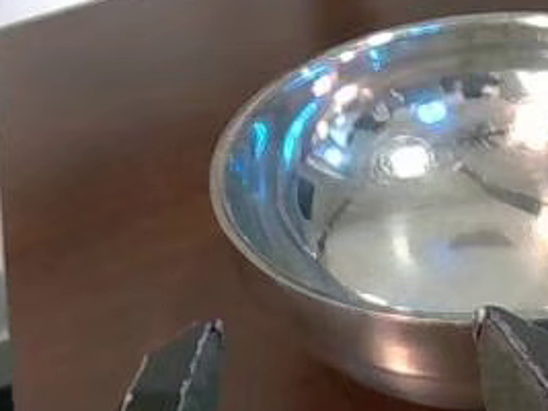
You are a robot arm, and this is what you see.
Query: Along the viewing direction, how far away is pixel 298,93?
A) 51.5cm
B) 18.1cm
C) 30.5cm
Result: C
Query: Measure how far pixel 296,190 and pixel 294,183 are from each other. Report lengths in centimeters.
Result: 0.2cm
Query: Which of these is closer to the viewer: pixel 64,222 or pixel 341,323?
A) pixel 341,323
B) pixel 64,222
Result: A
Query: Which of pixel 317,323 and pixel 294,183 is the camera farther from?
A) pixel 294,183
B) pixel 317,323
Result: A
